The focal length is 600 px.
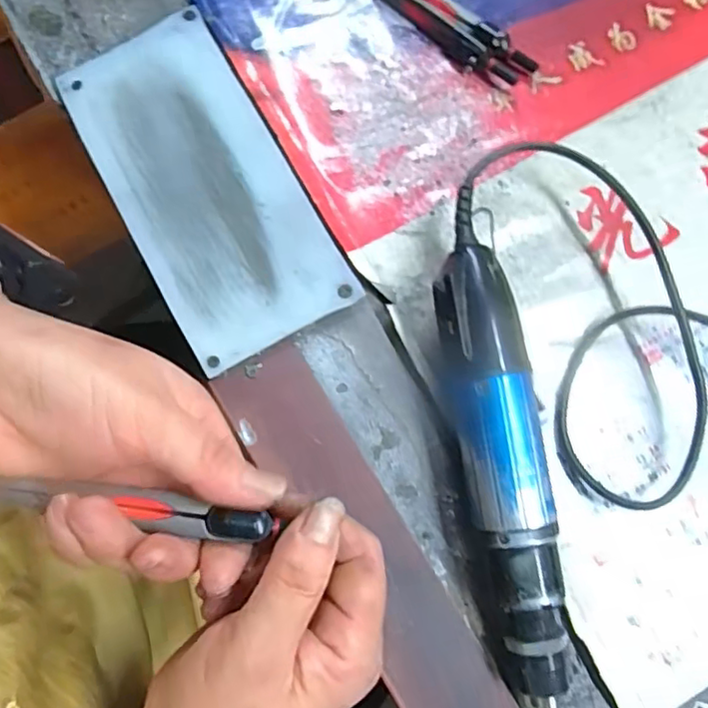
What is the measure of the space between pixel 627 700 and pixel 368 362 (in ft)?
0.67

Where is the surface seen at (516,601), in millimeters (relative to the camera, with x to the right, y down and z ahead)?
(73, 112, 278)

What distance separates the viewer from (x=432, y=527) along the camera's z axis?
0.31 meters

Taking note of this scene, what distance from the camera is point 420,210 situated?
13.34 inches

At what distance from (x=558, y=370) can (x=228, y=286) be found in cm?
18.3

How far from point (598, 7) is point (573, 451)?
265 millimetres

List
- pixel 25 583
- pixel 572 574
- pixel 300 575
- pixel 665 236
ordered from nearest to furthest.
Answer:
pixel 300 575 → pixel 25 583 → pixel 572 574 → pixel 665 236

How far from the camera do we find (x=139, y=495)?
0.726 feet

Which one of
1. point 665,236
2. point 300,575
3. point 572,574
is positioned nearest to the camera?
point 300,575

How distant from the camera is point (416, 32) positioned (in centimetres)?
35.8

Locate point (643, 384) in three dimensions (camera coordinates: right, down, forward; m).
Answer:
(0.154, 0.016, 0.329)

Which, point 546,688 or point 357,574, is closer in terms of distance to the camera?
point 357,574

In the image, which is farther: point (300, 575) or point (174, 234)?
point (174, 234)

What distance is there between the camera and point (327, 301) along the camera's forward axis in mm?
322

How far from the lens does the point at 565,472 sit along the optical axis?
320 mm

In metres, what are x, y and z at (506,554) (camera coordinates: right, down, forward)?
(0.070, 0.092, 0.280)

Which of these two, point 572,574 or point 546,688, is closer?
point 546,688

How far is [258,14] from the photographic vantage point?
353mm

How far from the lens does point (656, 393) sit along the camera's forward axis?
33.0 centimetres

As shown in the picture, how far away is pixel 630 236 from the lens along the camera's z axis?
0.34 meters

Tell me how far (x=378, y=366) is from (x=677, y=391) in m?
0.16

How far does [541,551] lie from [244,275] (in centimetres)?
19.9

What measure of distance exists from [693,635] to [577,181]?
24.3 centimetres
